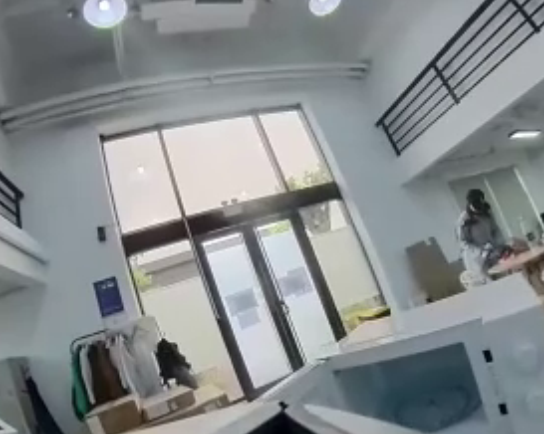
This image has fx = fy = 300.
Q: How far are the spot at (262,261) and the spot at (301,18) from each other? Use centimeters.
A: Straight line: 396.8 centimeters.
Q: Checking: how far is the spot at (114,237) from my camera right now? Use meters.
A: It's about 3.732 meters away.
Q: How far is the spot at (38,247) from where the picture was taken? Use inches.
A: That's 127.2 inches.
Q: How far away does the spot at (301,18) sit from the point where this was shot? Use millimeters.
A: Approximately 4625 millimeters.
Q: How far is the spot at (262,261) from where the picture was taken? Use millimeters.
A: 4273 millimeters, roughly.
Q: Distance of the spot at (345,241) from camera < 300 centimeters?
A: No
